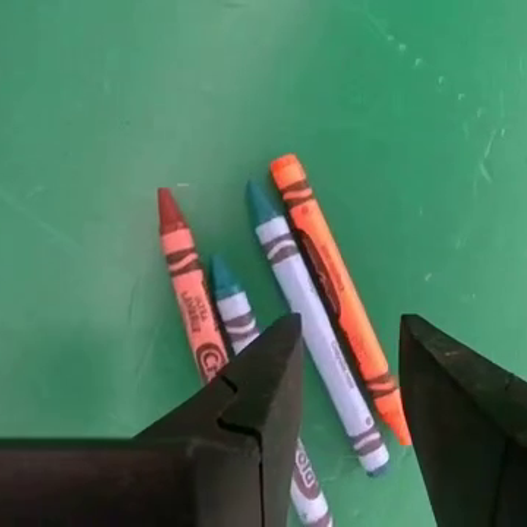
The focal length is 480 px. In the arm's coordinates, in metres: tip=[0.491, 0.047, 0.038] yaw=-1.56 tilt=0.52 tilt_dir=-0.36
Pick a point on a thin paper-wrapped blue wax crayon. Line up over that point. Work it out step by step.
Thin paper-wrapped blue wax crayon: at (315, 340)
Going straight down, the gripper lands at: (331, 336)
Offset right in the image ≈ -0.004 m
Offset up in the image ≈ -0.001 m
Image right, in the arm's axes = (cos(yaw), sin(yaw)) = (cos(-1.56), sin(-1.56)) = (0.011, -1.000)
Image up, in the arm's axes = (-sin(yaw), cos(yaw)) = (1.000, 0.011)
Move = offset right × image right + offset up × image up = -0.004 × (0.011, -1.000) + (-0.001) × (1.000, 0.011) = (-0.001, 0.004) m
Goal = tip + move = (0.491, 0.047) + (-0.001, 0.004) = (0.490, 0.051) m
Length of the move = √((-0.001)² + 0.004²) = 0.004 m
Lined up already (within 0.02 m)? 0.004 < 0.02, so yes
